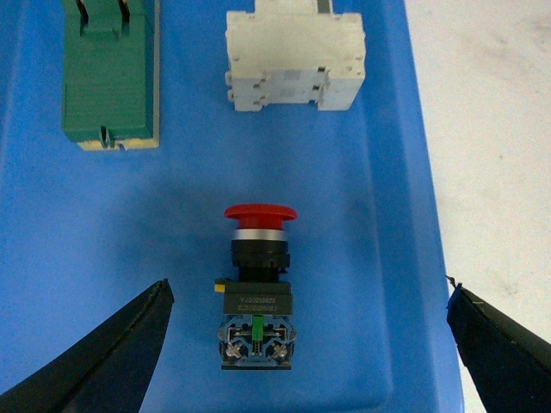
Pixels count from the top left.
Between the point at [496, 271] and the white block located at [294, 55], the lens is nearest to the white block located at [294, 55].
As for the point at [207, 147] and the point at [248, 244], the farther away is the point at [207, 147].
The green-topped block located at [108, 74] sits 175 mm from the camera.
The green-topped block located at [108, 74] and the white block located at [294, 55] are 96 mm apart.
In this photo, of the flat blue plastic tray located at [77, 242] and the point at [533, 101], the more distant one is the point at [533, 101].
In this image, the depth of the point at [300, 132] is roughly 208 mm.
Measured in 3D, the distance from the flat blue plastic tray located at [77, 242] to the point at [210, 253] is 72 mm.
